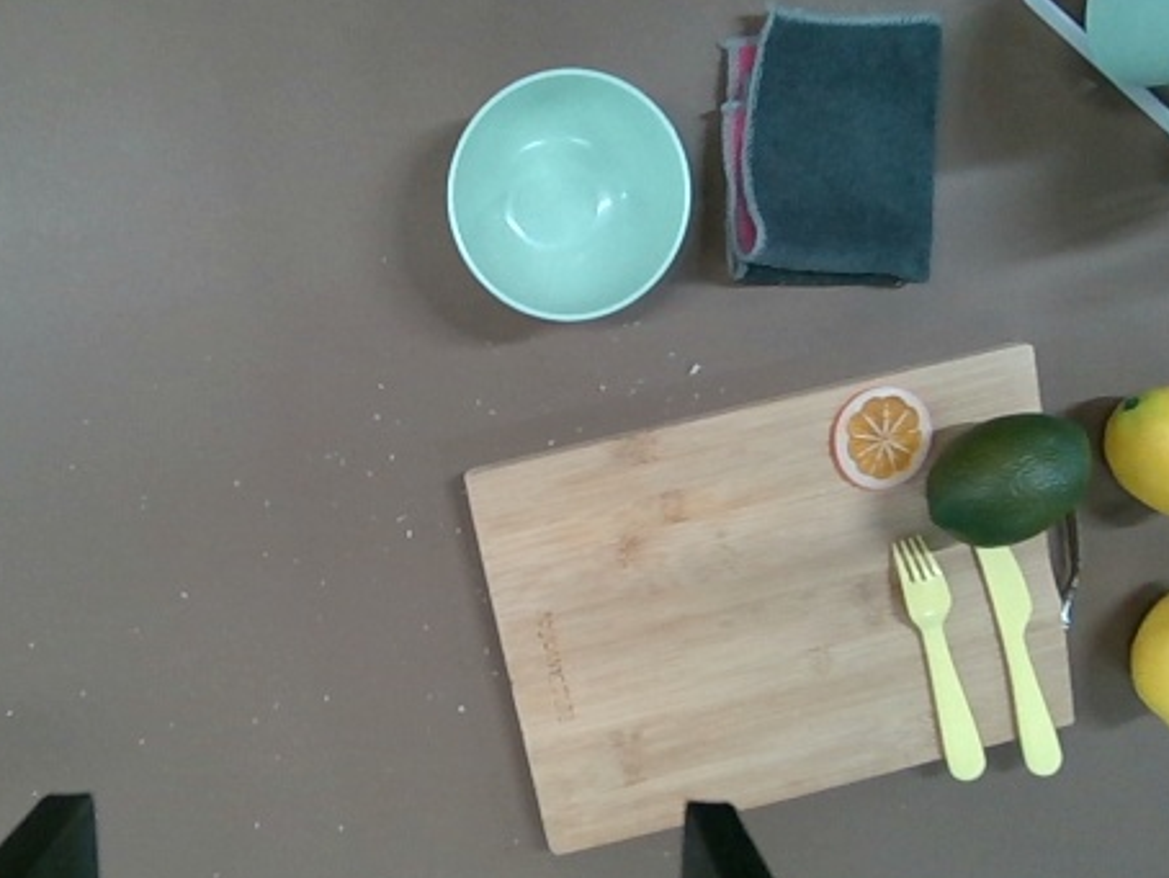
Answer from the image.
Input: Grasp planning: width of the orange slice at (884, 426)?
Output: 5.7 cm
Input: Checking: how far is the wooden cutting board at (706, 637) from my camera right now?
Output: 57.3 cm
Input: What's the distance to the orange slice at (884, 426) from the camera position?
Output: 55.4 cm
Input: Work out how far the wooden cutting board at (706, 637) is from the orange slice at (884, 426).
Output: 15.5 cm
